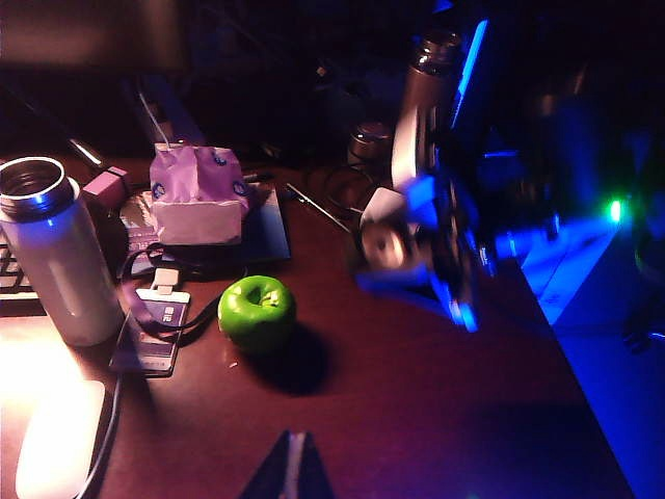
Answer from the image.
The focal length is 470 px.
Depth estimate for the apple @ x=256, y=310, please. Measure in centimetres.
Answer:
47.0
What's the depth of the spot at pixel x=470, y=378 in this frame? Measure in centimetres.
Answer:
52.0
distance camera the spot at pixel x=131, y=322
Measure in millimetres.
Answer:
520
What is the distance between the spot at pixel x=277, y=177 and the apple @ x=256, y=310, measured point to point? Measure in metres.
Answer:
0.319
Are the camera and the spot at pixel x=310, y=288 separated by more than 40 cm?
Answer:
Yes
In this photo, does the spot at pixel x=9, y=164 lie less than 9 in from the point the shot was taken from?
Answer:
No
